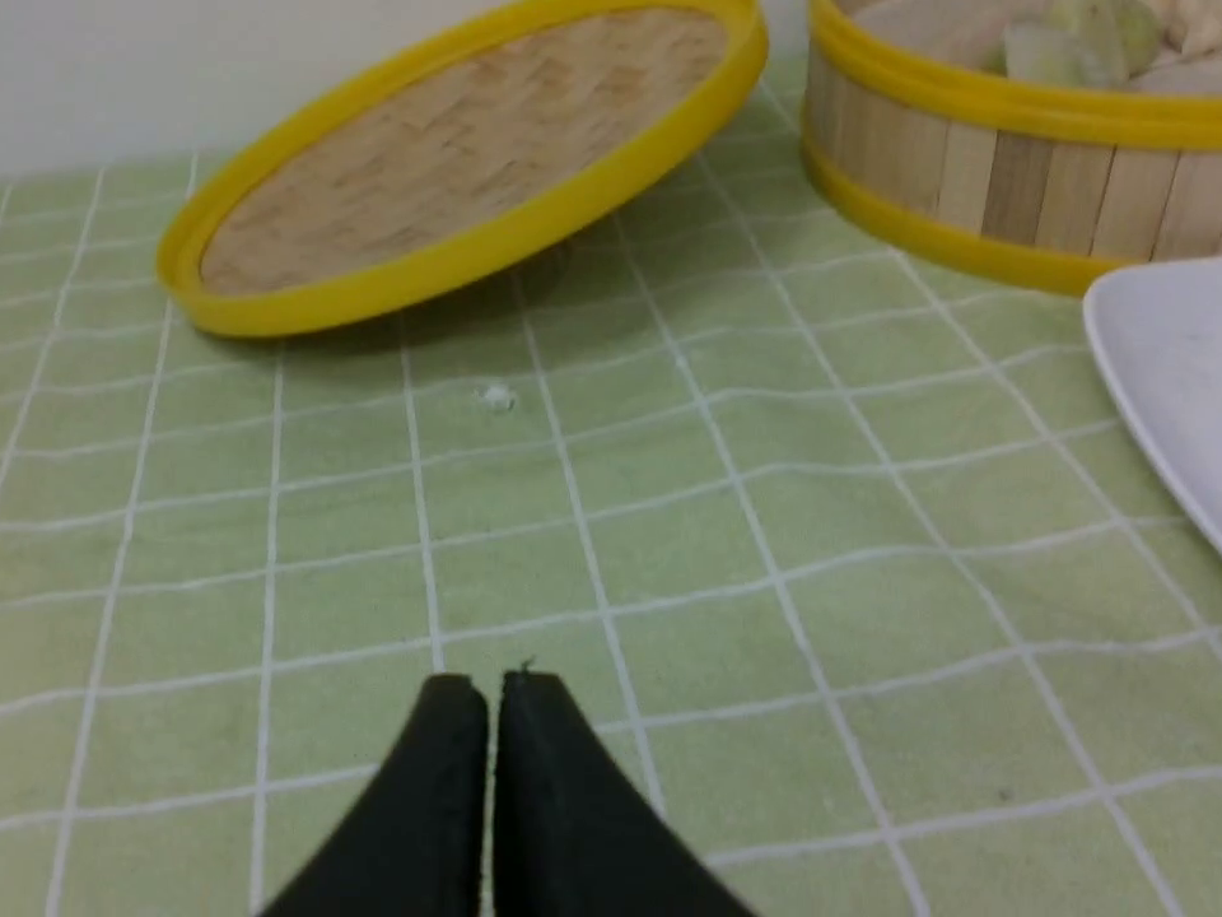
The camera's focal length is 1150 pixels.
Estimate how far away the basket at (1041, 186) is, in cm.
39.5
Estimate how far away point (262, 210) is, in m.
0.53
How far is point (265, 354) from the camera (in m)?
0.44
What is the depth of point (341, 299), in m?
0.38
